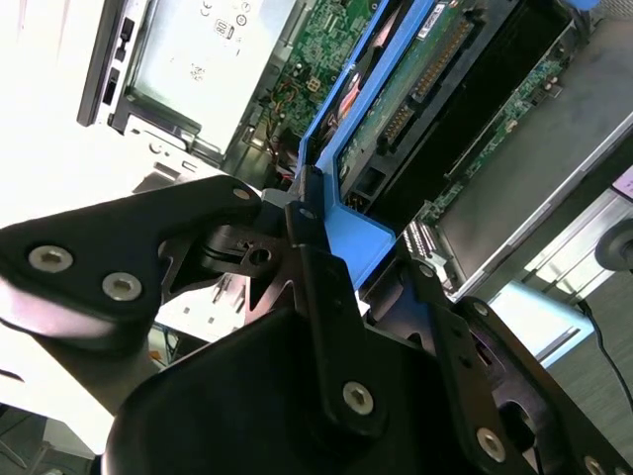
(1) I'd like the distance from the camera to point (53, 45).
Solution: 40.6 centimetres
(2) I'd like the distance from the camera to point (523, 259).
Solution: 32.2 centimetres
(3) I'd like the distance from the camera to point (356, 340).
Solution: 7.7 centimetres
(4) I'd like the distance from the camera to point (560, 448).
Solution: 8.4 centimetres
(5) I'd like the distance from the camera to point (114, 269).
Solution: 7.0 centimetres
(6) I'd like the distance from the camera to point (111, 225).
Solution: 7.8 centimetres
